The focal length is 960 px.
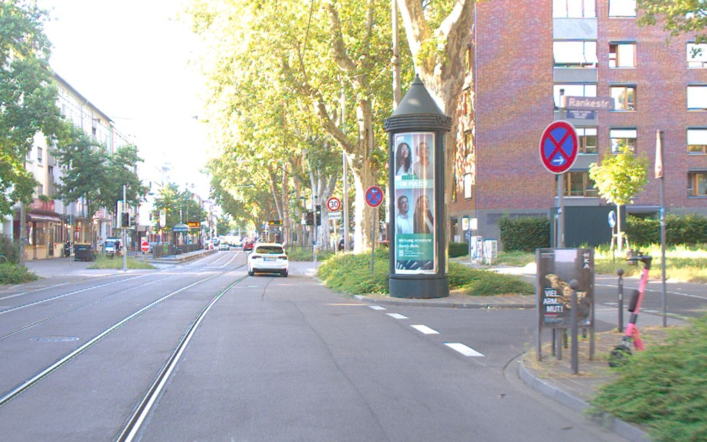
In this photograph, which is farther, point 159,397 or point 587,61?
point 587,61

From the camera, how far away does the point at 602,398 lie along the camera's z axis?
27.5 ft

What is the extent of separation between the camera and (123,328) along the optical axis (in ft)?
54.2

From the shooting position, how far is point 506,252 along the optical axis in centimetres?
5999

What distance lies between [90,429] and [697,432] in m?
4.55

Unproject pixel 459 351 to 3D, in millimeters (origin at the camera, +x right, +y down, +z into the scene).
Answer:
(1426, 1678, 12973)

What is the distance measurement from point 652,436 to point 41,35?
3893 centimetres

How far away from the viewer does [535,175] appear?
70862 millimetres

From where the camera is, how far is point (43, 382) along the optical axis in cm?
1022

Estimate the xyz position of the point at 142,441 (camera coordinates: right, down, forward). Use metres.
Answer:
(-1.60, 1.60, 7.18)

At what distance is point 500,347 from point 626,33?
62664 mm

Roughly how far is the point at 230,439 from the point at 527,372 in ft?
14.7

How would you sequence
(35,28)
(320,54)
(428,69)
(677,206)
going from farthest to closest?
1. (320,54)
2. (35,28)
3. (428,69)
4. (677,206)

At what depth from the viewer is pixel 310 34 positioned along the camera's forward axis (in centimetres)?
4040

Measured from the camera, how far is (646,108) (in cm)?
7185

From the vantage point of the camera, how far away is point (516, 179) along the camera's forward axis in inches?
2783

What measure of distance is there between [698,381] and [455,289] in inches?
736

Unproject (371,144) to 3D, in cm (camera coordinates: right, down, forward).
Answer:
(78, -321, 4253)

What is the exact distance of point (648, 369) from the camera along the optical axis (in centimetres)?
795

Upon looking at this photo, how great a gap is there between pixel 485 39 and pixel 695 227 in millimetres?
19370

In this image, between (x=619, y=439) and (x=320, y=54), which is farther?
(x=320, y=54)

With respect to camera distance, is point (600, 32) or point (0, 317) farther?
point (600, 32)

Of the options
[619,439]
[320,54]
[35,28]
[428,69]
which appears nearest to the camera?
[619,439]
